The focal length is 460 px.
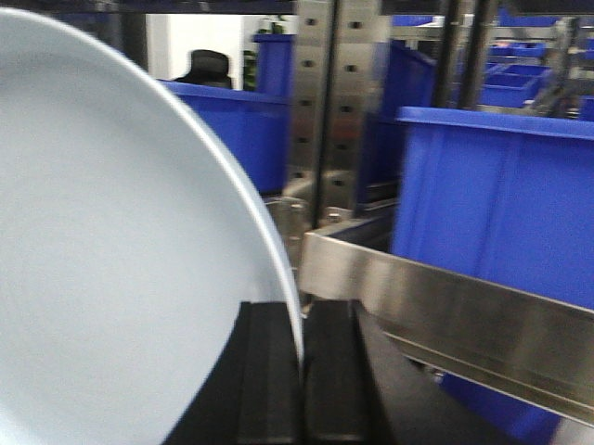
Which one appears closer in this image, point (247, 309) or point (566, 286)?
point (247, 309)

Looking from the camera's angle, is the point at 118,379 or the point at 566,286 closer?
the point at 118,379

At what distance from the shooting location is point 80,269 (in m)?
0.153

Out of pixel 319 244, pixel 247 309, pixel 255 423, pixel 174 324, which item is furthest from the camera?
pixel 319 244

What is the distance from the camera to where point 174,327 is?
0.478 ft

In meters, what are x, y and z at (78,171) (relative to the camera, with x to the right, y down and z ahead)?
(-0.070, -0.012, 0.150)

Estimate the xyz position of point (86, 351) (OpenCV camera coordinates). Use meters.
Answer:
(-0.069, 0.048, 0.154)

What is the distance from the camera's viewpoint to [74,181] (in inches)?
5.94

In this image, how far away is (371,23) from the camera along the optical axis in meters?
0.538

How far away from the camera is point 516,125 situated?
39.0 centimetres

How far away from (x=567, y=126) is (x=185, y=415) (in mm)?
389

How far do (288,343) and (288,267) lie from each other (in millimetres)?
25

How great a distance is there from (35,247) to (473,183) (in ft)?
1.223

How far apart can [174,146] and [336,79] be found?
474 mm

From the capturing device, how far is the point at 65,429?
155mm

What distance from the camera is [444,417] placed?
0.230 ft

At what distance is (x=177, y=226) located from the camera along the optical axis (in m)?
0.142
